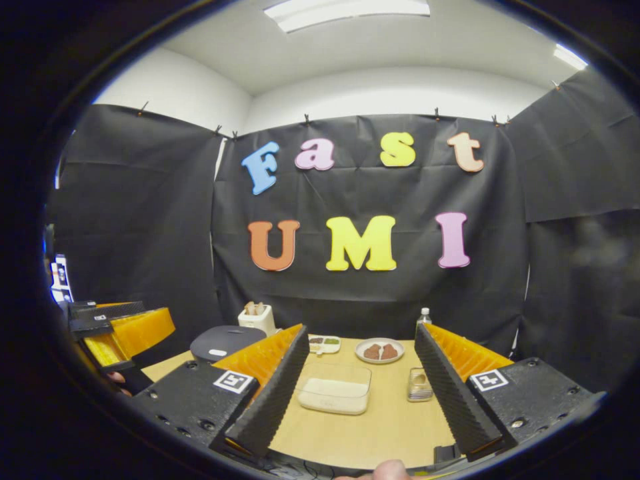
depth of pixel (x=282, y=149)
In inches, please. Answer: roughly 48.3 inches
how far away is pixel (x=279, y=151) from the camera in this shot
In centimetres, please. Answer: roughly 122.7 centimetres
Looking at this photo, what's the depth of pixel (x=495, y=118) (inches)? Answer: roughly 34.5 inches
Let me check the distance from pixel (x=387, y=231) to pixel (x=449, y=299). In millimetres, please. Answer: roughly 512 millimetres
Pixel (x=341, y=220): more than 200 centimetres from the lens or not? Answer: no
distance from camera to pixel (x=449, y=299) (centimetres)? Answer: roughly 88.4 centimetres
